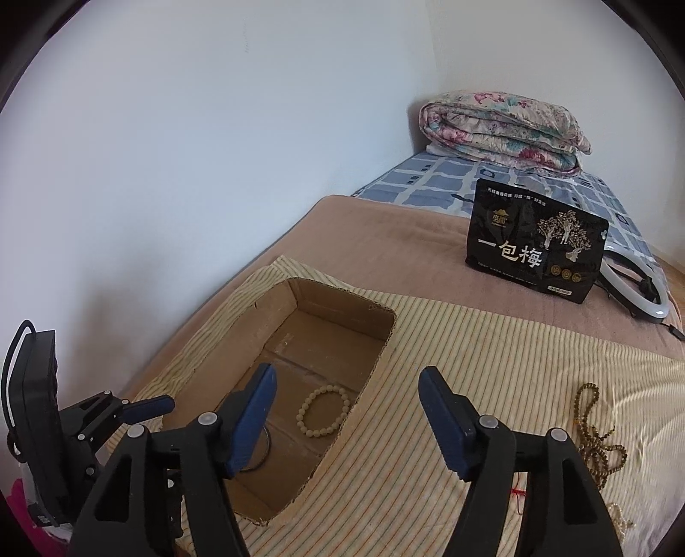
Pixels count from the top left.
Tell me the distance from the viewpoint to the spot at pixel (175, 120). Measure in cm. 28.8 cm.
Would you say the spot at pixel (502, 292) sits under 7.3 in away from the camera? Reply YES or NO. NO.
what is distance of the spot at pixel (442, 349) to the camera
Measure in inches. 12.2 in.
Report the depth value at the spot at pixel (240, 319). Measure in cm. 31.2 cm.
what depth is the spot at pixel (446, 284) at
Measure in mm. 392 mm.
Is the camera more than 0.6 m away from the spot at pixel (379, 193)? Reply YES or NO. YES.
